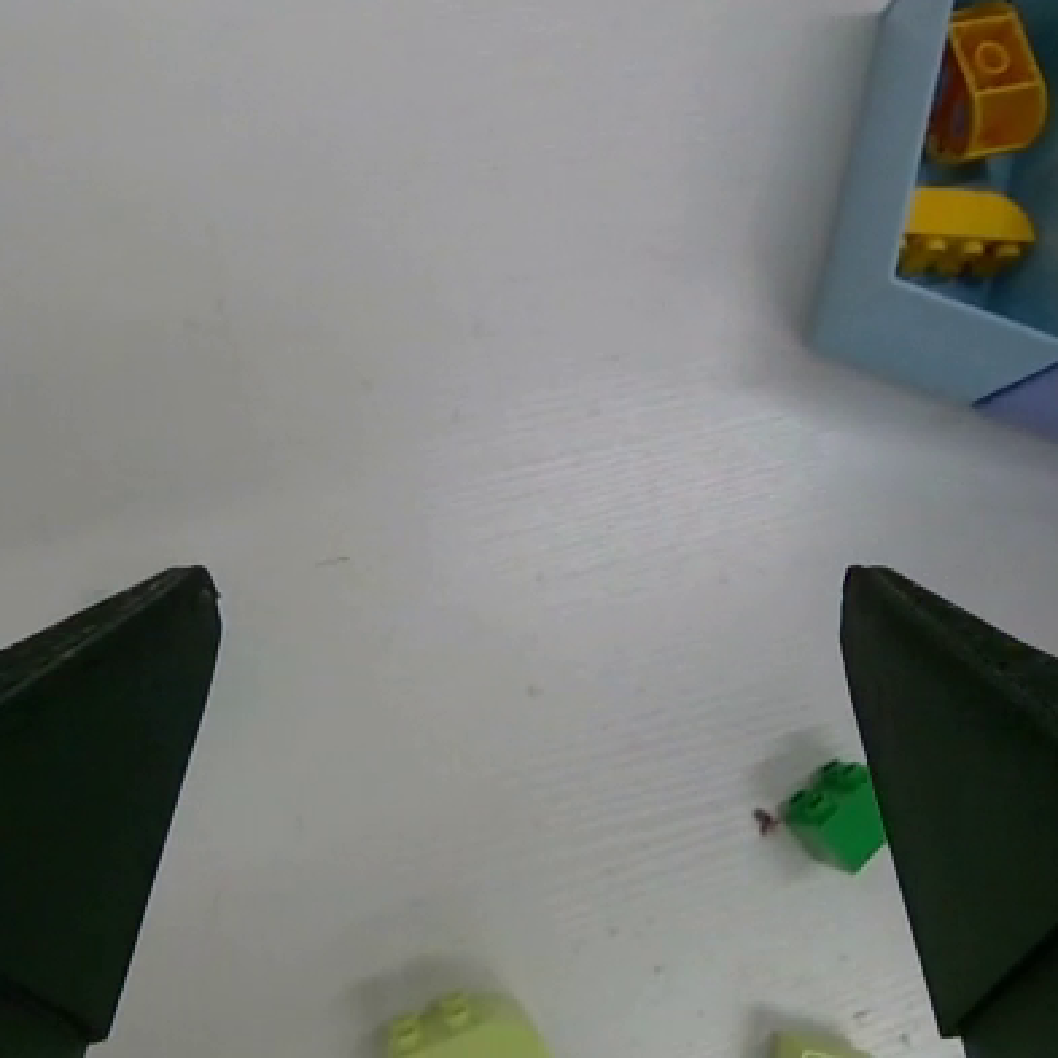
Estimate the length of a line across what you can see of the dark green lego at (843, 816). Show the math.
Actual span: about 3.0 cm
Edges: (810, 783), (877, 850)
Apparent span = sqrt((877 - 810)^2 + (850 - 783)^2) = 95 px
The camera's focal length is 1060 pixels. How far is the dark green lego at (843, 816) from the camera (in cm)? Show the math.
Distance from the camera = focal length * actual span / apparent span = 1060 * 3.0 / 95 = 33.5 cm
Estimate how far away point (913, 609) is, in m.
0.123
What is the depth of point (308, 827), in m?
0.347
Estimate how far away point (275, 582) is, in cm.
36.1
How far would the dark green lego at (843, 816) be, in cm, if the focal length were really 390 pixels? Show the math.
Distance from the camera = focal length * actual span / apparent span = 390 * 3.0 / 95 = 12.3 cm
